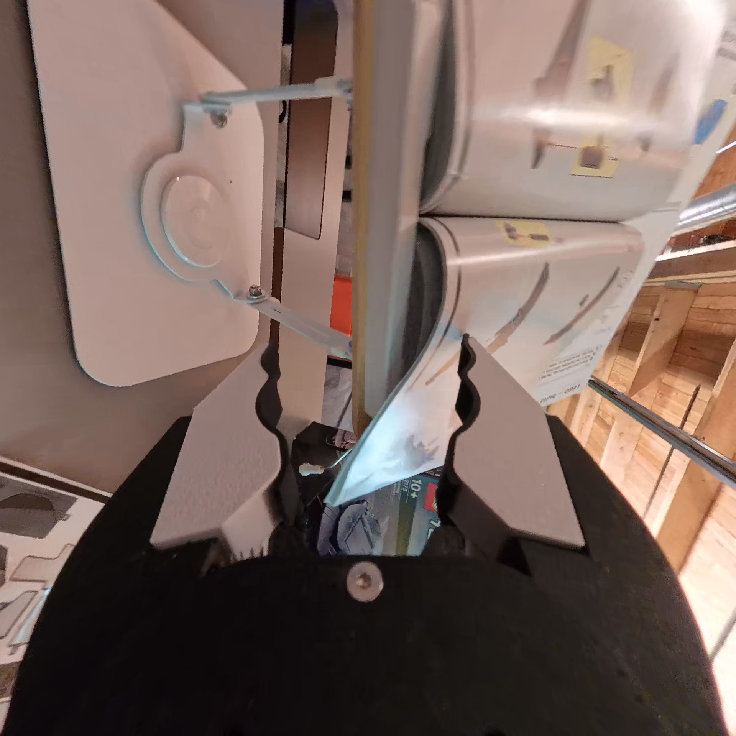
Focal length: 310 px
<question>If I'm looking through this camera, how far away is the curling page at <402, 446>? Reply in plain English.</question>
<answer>The curling page at <402, 446> sits about 19.0 cm away.</answer>
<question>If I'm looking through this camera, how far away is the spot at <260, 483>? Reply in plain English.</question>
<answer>The spot at <260, 483> sits about 6.9 cm away.</answer>
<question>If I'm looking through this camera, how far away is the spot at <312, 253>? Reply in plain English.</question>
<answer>The spot at <312, 253> sits about 42.6 cm away.</answer>
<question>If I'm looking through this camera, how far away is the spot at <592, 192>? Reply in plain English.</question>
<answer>The spot at <592, 192> sits about 16.8 cm away.</answer>
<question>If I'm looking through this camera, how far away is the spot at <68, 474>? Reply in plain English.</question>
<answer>The spot at <68, 474> sits about 18.9 cm away.</answer>
